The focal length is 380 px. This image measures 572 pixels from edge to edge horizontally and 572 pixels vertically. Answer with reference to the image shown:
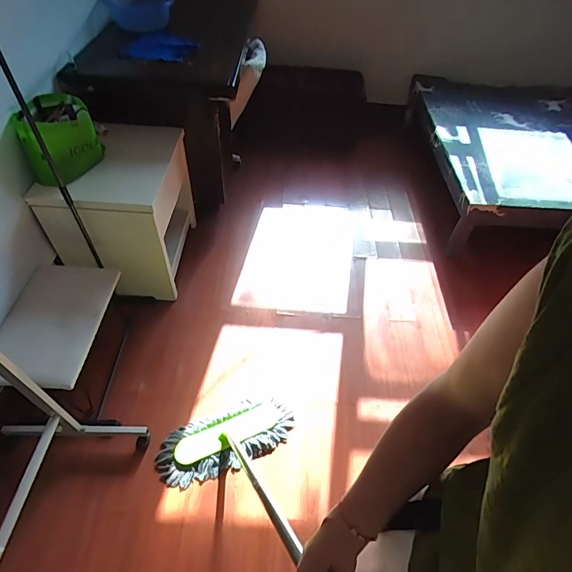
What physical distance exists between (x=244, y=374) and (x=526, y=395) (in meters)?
1.308

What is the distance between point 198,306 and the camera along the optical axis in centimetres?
163.4

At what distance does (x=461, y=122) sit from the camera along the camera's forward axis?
246.6 cm

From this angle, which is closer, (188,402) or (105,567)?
(105,567)

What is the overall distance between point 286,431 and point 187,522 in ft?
1.364

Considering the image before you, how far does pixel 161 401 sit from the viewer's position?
136.7cm

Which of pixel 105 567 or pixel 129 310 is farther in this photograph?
pixel 129 310

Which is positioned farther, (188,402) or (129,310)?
(129,310)

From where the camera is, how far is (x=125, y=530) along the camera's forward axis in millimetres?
1127

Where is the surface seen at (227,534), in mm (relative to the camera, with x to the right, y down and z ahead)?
(-179, 759, 1146)

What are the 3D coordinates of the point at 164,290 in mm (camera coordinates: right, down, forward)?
(-515, 21, 1600)

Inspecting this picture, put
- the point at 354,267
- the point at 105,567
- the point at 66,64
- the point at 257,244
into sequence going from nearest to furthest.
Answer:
the point at 105,567, the point at 66,64, the point at 354,267, the point at 257,244

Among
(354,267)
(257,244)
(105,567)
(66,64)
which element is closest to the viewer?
(105,567)

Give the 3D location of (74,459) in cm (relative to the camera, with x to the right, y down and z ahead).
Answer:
(-66.1, 54.3, 117.5)

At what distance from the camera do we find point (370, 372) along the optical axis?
1506mm

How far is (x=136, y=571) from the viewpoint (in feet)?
3.528

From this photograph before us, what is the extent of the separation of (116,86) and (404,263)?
148.9 cm

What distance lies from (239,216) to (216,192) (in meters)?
0.187

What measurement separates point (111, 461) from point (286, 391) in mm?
628

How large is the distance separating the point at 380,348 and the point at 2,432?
136.6 centimetres

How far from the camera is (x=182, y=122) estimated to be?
156.7 centimetres

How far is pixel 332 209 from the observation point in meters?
2.145

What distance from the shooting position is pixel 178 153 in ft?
5.080
